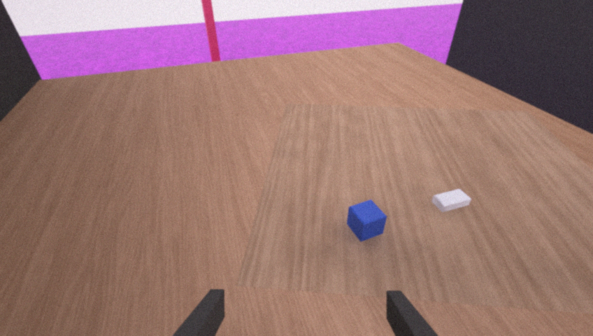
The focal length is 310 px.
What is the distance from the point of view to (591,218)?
1.116ft

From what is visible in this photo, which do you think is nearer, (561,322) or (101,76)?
(561,322)

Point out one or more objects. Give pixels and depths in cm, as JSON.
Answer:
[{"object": "block", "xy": [451, 200], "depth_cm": 34.8}, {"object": "cube", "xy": [366, 220], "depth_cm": 30.3}]

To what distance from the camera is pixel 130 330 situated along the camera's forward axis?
24.7cm

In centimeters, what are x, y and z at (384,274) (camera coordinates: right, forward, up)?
(8.1, 28.6, -9.7)

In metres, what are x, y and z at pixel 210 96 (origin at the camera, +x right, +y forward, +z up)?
(-0.166, 0.604, 0.137)

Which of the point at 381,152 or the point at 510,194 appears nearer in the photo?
the point at 510,194

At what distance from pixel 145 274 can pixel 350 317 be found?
0.188 m

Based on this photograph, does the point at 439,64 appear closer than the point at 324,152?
No

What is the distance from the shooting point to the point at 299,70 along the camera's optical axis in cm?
71.8

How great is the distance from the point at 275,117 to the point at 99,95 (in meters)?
0.364

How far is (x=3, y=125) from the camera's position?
519 millimetres

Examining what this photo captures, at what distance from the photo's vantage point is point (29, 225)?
0.339m

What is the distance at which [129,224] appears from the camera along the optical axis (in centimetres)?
33.9

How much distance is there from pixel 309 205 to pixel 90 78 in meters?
0.623

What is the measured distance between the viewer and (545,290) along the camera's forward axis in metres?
0.272

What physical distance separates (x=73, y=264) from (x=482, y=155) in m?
0.505

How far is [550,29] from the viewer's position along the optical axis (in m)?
0.690
